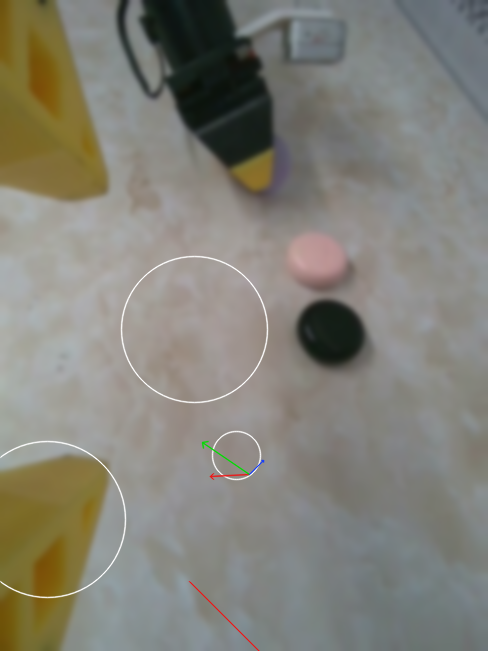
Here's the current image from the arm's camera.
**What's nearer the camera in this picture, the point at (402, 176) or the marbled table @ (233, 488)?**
The marbled table @ (233, 488), by the look of it.

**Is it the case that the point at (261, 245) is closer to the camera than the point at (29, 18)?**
No

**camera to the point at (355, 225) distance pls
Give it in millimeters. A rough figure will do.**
I'd say 364 millimetres.

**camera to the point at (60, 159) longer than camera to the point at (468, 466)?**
No

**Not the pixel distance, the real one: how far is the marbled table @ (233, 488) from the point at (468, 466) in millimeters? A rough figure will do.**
Looks like 160 millimetres.

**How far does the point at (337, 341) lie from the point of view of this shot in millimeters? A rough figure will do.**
Roughly 274 millimetres.

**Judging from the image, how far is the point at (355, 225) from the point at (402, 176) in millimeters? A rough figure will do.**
Straight line: 101 millimetres.

